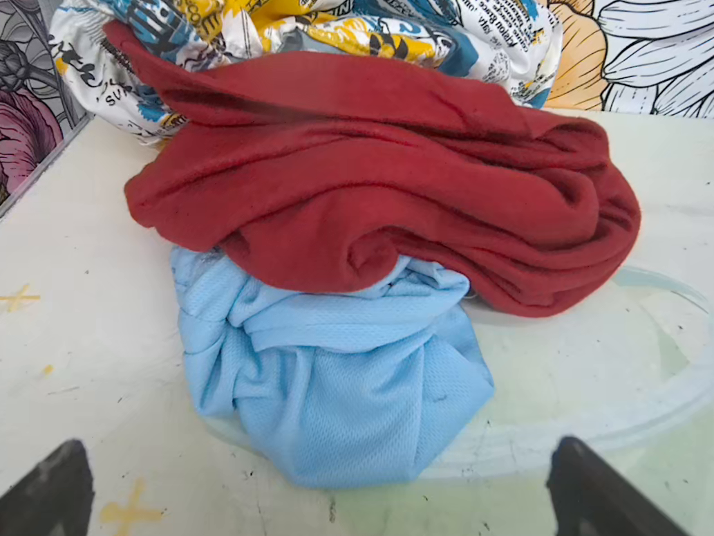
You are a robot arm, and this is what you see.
Counting only the direction the gripper points, the red cloth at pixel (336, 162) is ahead of the jaw tips by 3.9 inches.
The gripper is lined up with the red cloth once it moves 0.2 inches right and 0.9 inches up.
